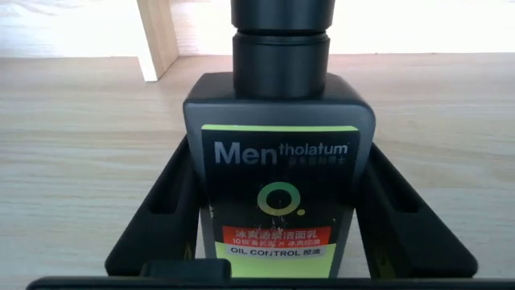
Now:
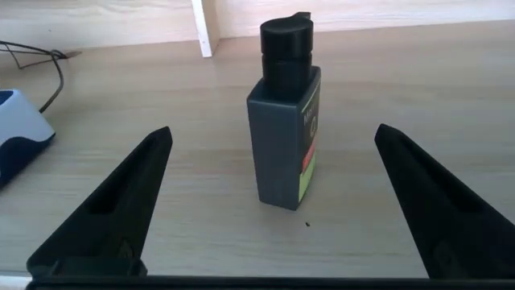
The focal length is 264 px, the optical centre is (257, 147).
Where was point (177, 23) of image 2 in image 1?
[119, 33]
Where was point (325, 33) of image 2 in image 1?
hidden
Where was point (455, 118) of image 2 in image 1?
out of view
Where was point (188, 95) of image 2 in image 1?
[90, 147]
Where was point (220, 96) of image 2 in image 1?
[138, 153]
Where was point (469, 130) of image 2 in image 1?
out of view
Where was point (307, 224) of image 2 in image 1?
out of view
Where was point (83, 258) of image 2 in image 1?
on the gripper
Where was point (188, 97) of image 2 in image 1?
[88, 150]
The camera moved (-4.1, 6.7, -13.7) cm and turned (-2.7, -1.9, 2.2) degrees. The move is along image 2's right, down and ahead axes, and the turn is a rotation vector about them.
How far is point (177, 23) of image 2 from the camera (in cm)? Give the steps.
Same point in image 1: (119, 33)
Lens distortion: small
Without the rotation = (119, 33) rotated by (2.7, 1.9, -2.2) degrees = (123, 25)
Parallax in x = 123 − 177 = -54 px
Pixels from centre = 123 − 257 = -134 px
Depth = (focal length × move right − pixels from centre × move ahead) ÷ parallax = (264 × (-4.1) − (-134) × (-13.7)) ÷ (-54) = (-1082.4 − 1835.8) ÷ (-54) = -2918.2 ÷ (-54) = 54.0 cm
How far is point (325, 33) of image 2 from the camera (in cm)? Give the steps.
Same point in image 1: hidden, so can't triangulate
Depth by eye ≈ 47.7 cm
